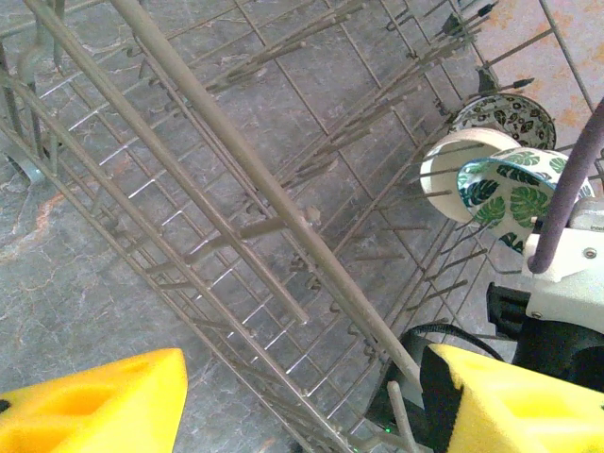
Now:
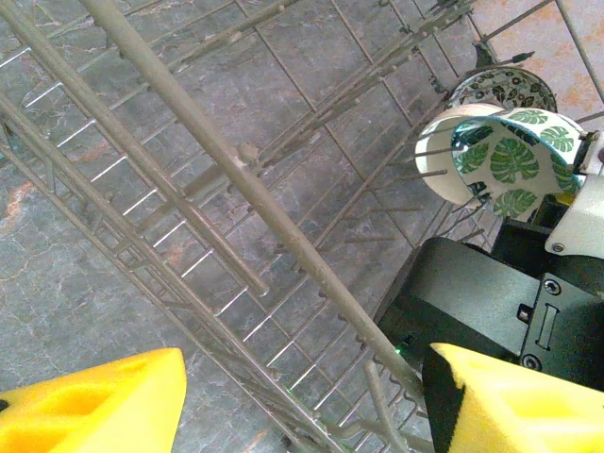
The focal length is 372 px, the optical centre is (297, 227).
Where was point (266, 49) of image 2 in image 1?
[279, 70]
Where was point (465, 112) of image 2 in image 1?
[468, 137]
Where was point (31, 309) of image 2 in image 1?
[57, 317]
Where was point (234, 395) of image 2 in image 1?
[244, 403]
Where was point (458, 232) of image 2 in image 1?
[460, 250]
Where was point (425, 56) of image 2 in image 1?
[429, 79]
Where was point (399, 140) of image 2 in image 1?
[405, 160]
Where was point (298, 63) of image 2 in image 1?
[309, 84]
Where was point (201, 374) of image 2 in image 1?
[213, 382]
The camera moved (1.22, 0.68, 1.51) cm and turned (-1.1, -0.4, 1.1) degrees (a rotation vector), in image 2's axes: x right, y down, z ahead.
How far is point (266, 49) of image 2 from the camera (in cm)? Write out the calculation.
Same point in image 1: (279, 70)
Lens distortion: small
Corrected for the turn = (279, 70) rotated by (1.1, 0.4, -1.1) degrees = (278, 62)
Disparity in y = 62 - 49 = 13 px
Pixels from centre = 62 - 227 = -165 px
Depth = (focal length · move down - pixels from centre · move ahead) / disparity = (372 · 0.68 - (-165) · 1.51) / 13 = (252.96 - (-249.15)) / 13 = 502.11 / 13 = 38.6 cm
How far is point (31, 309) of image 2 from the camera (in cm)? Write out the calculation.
Same point in image 1: (57, 317)
Lens distortion: small
Corrected for the turn = (57, 317) rotated by (1.1, 0.4, -1.1) degrees = (63, 314)
Disparity in x = 63 - 31 = 32 px
Pixels from centre = 63 - 297 = -234 px
Depth = (focal length · move right - pixels from centre · move ahead) / disparity = (372 · 1.22 - (-234) · 1.51) / 32 = (453.84 - (-353.34)) / 32 = 807.18 / 32 = 25.2 cm
